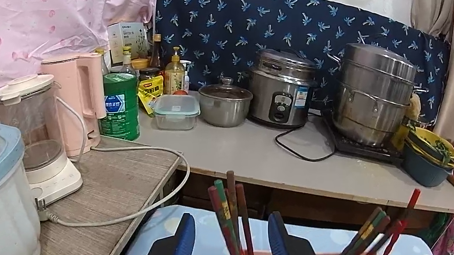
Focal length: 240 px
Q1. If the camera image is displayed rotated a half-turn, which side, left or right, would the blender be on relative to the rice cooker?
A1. right

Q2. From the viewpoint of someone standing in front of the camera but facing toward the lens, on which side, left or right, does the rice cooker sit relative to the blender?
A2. left

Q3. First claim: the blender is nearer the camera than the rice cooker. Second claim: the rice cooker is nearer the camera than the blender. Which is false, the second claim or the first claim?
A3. the second claim

